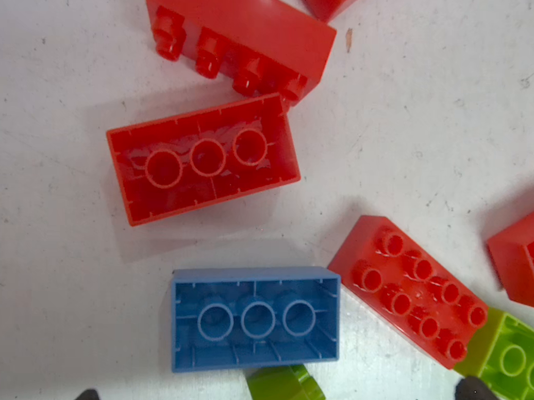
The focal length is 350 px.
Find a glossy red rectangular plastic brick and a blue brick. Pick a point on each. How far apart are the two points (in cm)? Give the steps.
Glossy red rectangular plastic brick: pixel (388, 271), depth ≈ 14.3 cm
Blue brick: pixel (251, 318), depth ≈ 13.3 cm
Offset in the image plane ≈ 5.9 cm
Depth offset = 14.3 - 13.3 = 1.0 cm
Total distance = √(offset in the image plane² + depth offset²) = √(5.9² + 1.0²) = 6.0 cm
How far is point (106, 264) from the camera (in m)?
0.141
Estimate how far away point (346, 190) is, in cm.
15.8
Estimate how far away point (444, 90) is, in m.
0.165
